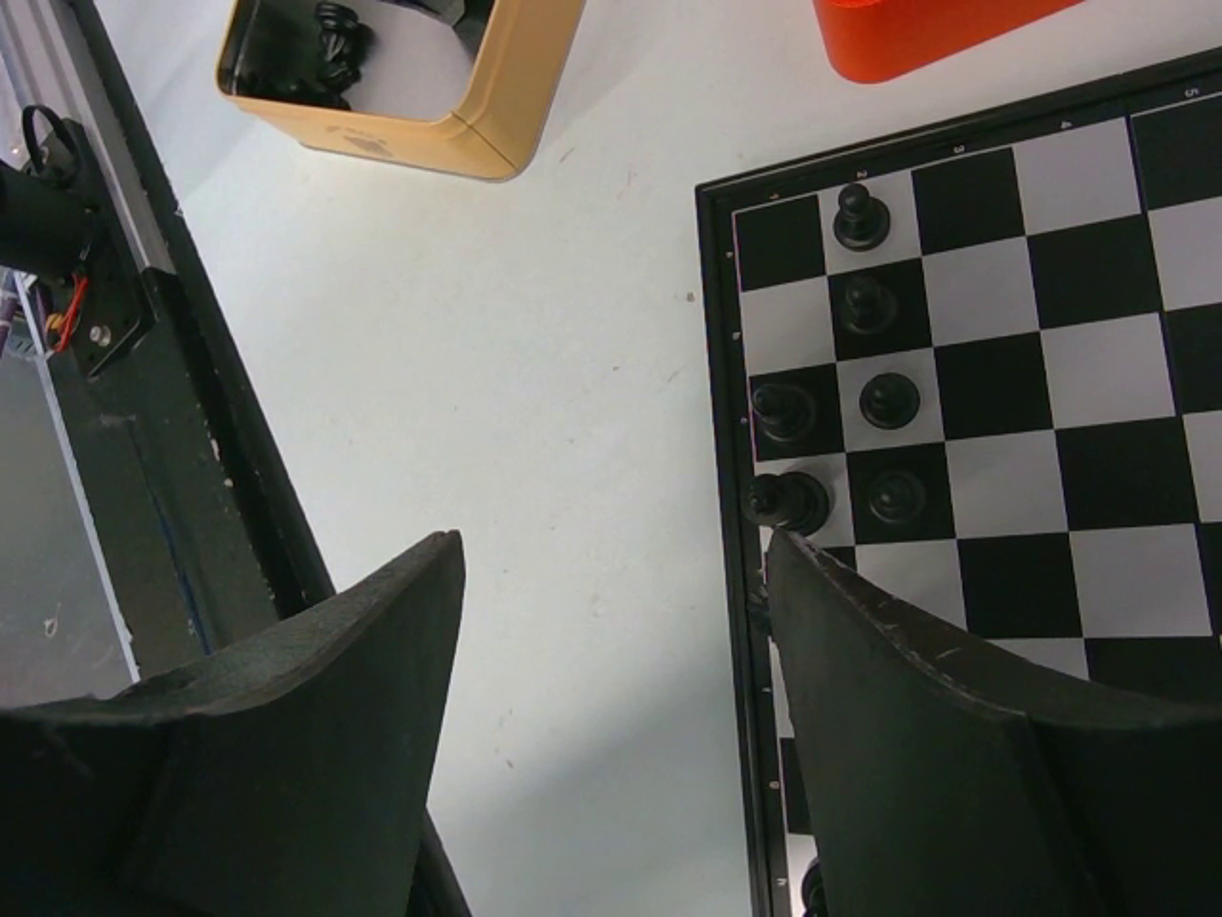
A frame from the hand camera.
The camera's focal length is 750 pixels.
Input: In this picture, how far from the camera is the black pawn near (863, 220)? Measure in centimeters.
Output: 28.1
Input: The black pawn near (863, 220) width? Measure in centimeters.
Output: 2.0
